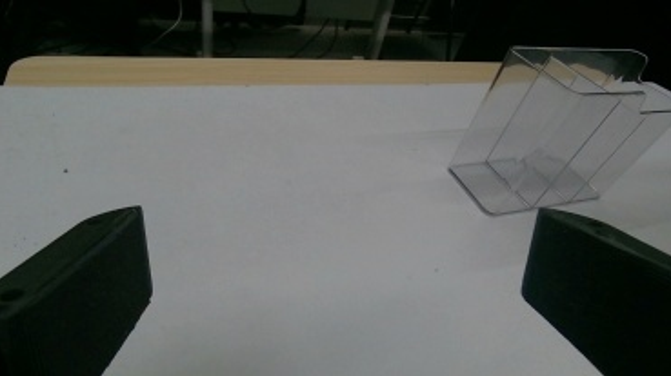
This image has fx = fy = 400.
Prompt: Is the breadth of the organizer smaller than 10 cm? Return a boolean.
Response: False

Prompt: How far is the organizer from me, looking through this camera? Measure in cm. Leave out the unit.
Response: 23.6

